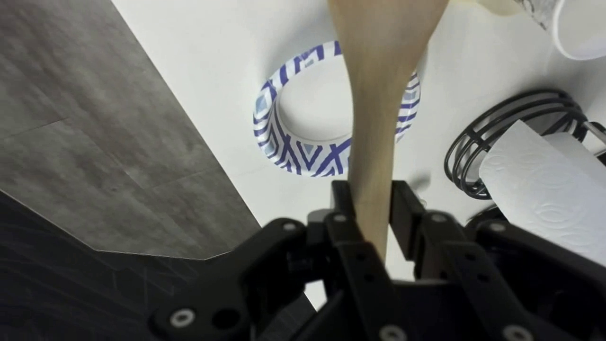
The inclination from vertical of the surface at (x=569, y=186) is 7 degrees.
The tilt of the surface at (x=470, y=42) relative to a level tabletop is 0 degrees.
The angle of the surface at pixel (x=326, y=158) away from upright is 25 degrees.
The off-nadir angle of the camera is 50 degrees.
